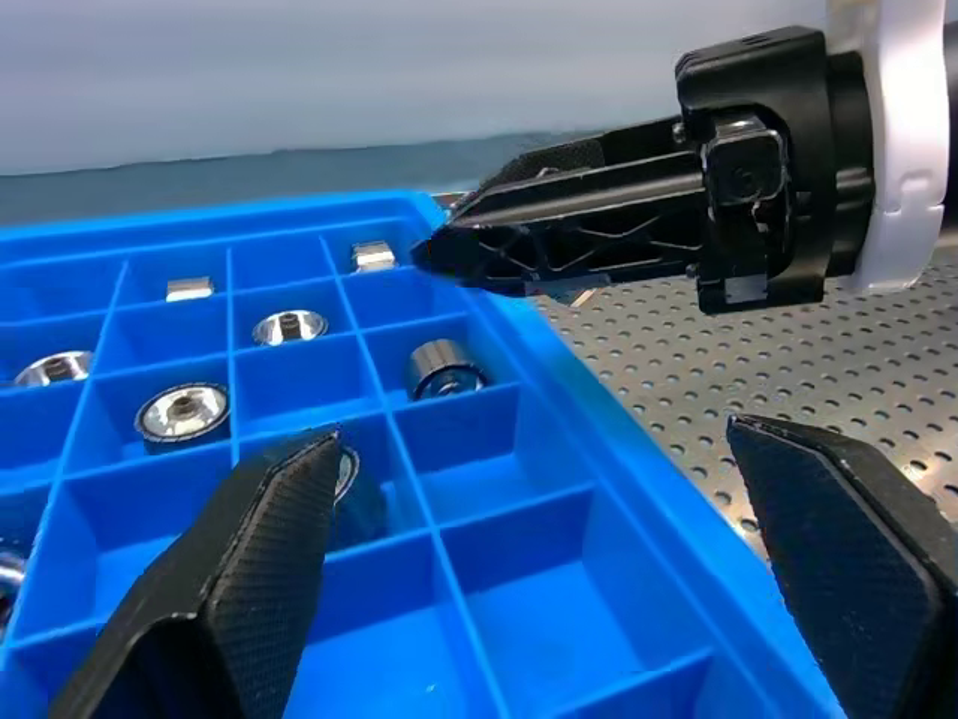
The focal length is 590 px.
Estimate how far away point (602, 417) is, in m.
0.18
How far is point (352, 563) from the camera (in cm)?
16.0
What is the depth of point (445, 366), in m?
0.23
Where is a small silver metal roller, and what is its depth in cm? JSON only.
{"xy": [440, 370], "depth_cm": 23.4}
